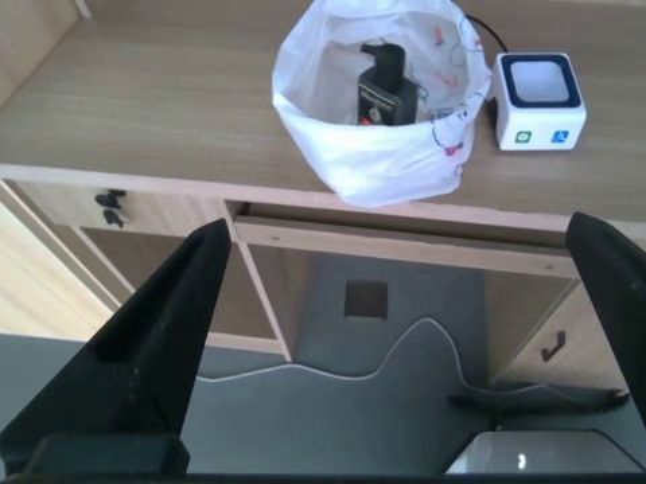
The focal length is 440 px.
<question>Looking at this photo, is the point at column 516, row 269 farther from the camera than the scanner at column 540, row 101? Answer in JSON.</question>
<answer>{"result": true}</answer>
<question>Looking at this photo, is the point at column 189, row 194 farther from the camera than the shopping bag at column 376, row 101? Answer in JSON.</question>
<answer>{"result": true}</answer>
<question>Looking at this photo, is the point at column 45, row 285 farther from the camera than the point at column 263, row 27? Answer in JSON.</question>
<answer>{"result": true}</answer>
